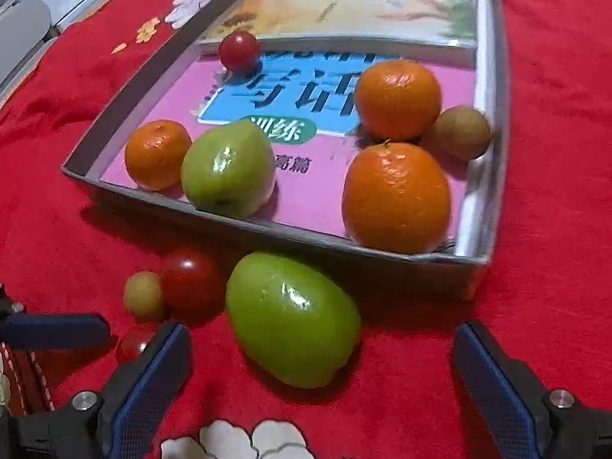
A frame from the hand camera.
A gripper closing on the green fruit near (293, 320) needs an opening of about 51 mm.
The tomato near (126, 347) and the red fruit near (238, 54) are 185 mm apart.
